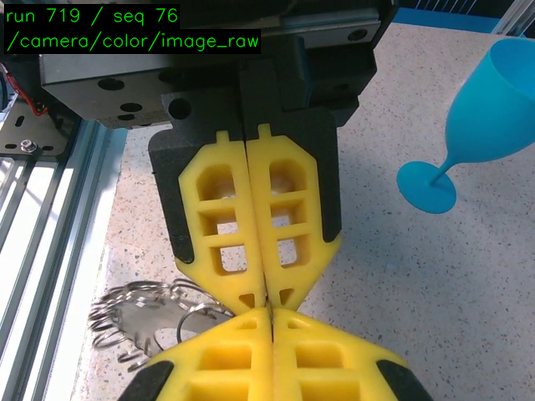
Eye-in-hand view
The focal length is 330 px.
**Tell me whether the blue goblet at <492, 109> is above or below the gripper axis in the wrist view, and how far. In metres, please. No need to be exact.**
Jog 0.03 metres up.

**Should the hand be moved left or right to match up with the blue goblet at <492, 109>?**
Right, no doubt.

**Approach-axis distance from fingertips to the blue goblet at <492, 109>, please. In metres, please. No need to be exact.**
Still 0.20 metres.

